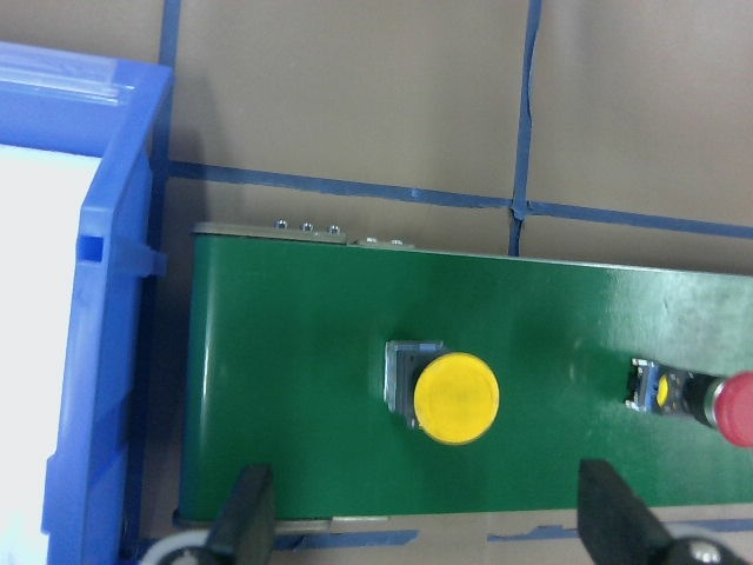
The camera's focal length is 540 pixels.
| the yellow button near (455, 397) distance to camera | 0.250 m |
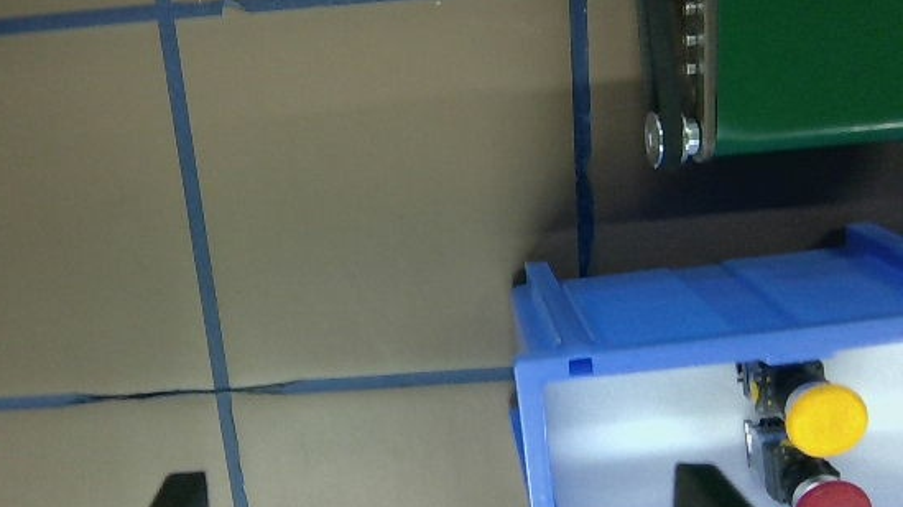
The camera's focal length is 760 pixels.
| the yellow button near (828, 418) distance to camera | 0.369 m |
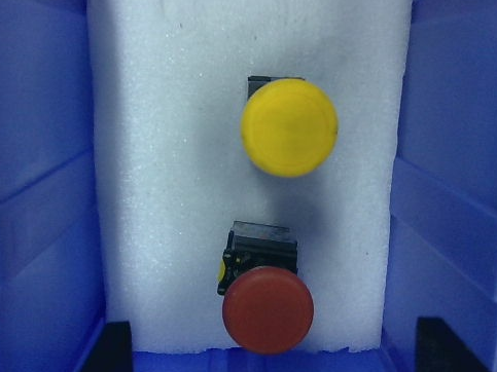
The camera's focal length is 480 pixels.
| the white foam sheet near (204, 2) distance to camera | 0.232 m |
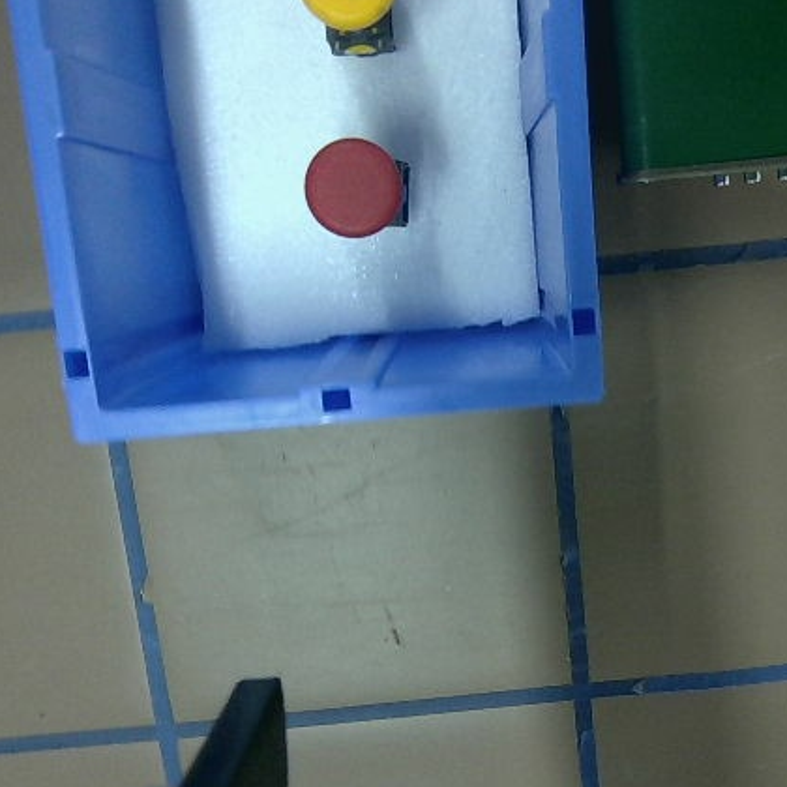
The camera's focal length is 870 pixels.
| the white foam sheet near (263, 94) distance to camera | 0.399 m |
